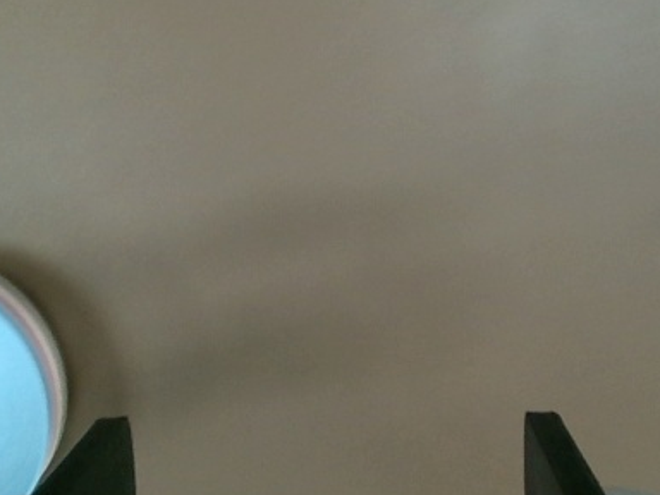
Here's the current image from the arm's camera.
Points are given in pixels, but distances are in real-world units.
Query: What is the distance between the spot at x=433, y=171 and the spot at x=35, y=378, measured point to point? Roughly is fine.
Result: Around 12 inches
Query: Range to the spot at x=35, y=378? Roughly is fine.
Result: Around 19 inches
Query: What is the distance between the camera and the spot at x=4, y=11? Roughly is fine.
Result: Around 19 inches
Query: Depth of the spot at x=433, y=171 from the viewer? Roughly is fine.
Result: Around 18 inches
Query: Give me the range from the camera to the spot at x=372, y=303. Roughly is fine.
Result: Around 19 inches
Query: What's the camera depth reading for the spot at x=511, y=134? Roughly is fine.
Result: Around 18 inches
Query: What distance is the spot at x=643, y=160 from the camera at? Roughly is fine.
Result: Around 17 inches
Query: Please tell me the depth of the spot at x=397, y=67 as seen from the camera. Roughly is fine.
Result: Around 18 inches
